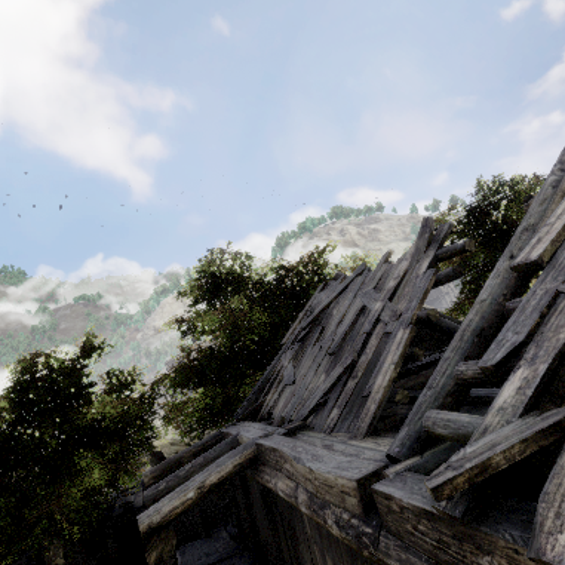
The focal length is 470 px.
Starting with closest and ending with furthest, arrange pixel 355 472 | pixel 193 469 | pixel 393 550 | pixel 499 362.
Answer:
pixel 499 362
pixel 393 550
pixel 355 472
pixel 193 469

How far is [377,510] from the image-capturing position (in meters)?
4.88

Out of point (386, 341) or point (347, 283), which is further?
point (347, 283)

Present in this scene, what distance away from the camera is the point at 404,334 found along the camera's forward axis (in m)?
7.67

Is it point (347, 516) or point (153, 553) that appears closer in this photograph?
point (347, 516)

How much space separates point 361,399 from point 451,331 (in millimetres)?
6194

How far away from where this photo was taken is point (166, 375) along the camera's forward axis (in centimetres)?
2064

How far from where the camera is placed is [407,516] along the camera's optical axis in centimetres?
401

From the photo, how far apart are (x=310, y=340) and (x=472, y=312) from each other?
6800 millimetres

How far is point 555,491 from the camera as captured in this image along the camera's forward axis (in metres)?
2.74

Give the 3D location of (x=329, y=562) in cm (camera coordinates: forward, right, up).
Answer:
(647, 63, -372)

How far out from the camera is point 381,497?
442 cm

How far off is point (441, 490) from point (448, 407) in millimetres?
2308

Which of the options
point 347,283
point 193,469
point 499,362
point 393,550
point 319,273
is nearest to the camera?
point 499,362

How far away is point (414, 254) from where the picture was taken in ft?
31.1

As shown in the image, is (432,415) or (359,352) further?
(359,352)

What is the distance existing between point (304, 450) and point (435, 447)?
108 inches

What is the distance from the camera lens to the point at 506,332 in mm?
4294

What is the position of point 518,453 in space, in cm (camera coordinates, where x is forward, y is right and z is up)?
(299, 146, -105)

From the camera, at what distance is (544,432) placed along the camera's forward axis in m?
3.00

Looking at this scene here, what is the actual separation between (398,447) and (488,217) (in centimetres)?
2532

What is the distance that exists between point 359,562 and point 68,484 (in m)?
14.7

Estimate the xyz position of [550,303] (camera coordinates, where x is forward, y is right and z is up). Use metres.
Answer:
(4.13, 2.32, -0.18)
